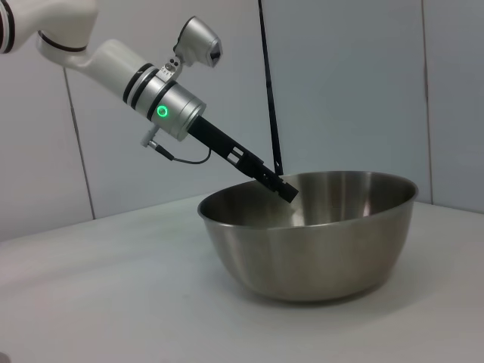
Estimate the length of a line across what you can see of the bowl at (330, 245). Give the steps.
Physical size ~ 18.9 cm
Opposite edges: (215, 246), (408, 227)
Size in pixels = sqrt((408 - 215)**2 + (246 - 227)**2) = 194 px
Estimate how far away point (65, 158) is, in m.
0.89
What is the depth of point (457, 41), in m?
0.60
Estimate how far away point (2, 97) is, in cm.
82.9
